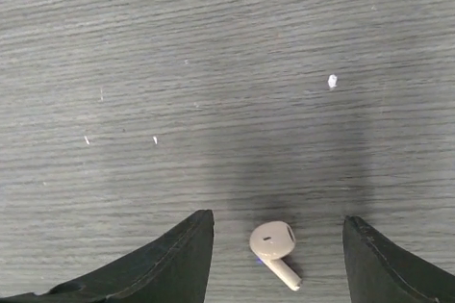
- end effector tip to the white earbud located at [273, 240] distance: 0.2 inches.
